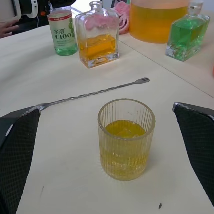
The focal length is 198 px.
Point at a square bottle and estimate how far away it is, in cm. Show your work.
Position in the image: (98, 35)
Endpoints: (94, 0), (102, 63)
Size in pixels = √((102 − 94)² + (63 − 0)²) = 64 px
Real size ≈ 14.6 cm
Distance from the camera = focal length × real size / size in pixels = 198 × 14.6 / 64 = 45.2 cm
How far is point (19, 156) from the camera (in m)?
0.074
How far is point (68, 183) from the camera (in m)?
0.274
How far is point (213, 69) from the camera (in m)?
0.416
